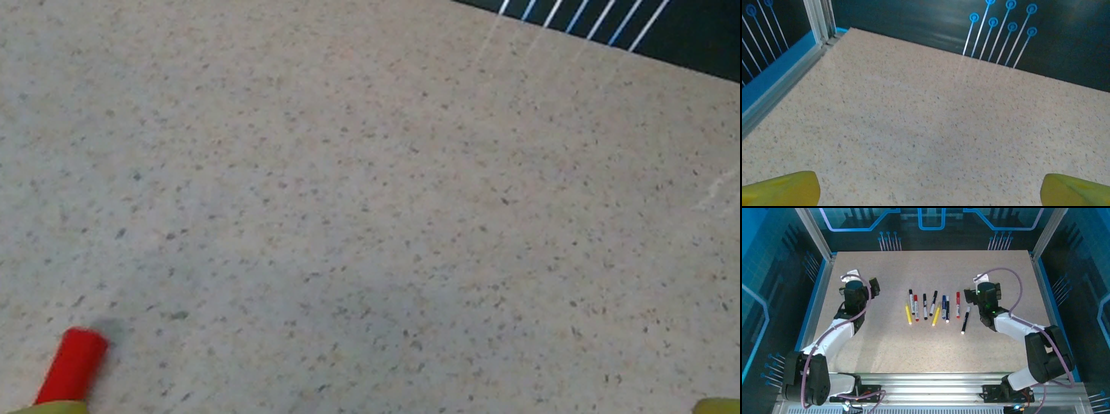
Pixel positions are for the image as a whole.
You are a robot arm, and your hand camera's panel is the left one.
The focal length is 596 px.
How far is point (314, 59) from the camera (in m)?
0.36
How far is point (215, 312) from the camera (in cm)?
24.6
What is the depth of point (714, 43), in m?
0.46
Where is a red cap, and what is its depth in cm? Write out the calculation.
Pixel: (71, 364)
Edge pixels: (51, 361), (94, 379)
Apparent size = √((94 - 51)² + (379 - 361)²) = 47 px
Physical size ≈ 1.6 cm
Depth = focal length × physical size / apparent size = 596 × 1.6 / 47 = 20.3 cm
